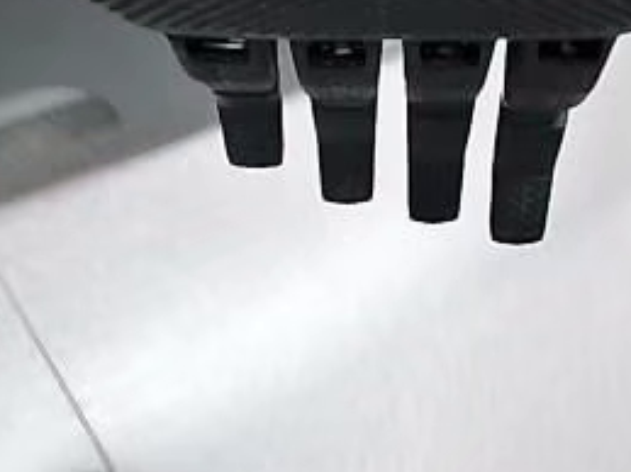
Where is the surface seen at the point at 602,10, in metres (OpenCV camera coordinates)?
(0.031, -0.024, 0.077)

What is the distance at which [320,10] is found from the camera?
0.274 feet

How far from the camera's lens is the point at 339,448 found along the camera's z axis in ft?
1.836

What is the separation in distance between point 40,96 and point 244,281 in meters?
0.215

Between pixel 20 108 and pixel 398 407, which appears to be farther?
pixel 398 407

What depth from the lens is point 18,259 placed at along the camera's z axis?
0.538 m

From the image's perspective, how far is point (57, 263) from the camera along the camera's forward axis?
545 millimetres

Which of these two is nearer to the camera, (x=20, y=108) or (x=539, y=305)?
(x=20, y=108)

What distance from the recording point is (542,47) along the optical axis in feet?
0.356

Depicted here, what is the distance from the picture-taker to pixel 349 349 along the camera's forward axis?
58.5cm

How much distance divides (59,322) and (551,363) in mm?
404

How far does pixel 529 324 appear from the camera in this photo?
0.640m

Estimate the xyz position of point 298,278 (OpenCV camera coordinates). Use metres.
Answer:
(-0.012, 0.035, 0.593)

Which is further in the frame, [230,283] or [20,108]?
[230,283]

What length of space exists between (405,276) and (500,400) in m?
0.133

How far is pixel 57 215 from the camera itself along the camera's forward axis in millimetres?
555

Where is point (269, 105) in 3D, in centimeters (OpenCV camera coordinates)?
(-0.9, -2.7, 15.7)

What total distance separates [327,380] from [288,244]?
0.114 meters

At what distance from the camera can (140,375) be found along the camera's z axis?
0.538 metres

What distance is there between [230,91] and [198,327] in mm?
431

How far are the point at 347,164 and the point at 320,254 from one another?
1.427 ft
